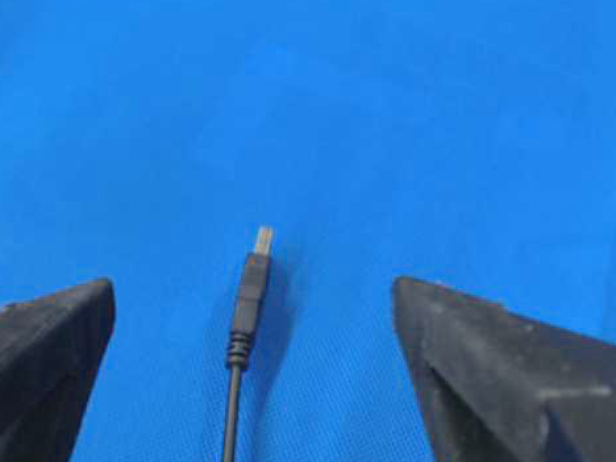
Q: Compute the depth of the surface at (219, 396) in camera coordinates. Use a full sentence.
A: The distance between the lens and the surface at (219, 396) is 24.2 cm.
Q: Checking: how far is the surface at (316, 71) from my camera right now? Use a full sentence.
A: The image puts the surface at (316, 71) at a depth of 32.8 cm.
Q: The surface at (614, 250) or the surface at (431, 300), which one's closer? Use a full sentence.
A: In this photo, of the surface at (431, 300) and the surface at (614, 250), the one closer to the camera is the surface at (431, 300).
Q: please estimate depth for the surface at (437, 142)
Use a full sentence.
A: The surface at (437, 142) appears at a camera distance of 31.3 cm.
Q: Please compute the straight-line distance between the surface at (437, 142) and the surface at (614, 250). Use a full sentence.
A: distance from the surface at (437, 142) to the surface at (614, 250) is roughly 7.1 cm
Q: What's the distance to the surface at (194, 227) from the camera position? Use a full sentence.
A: The z-distance from the camera to the surface at (194, 227) is 27.7 cm.
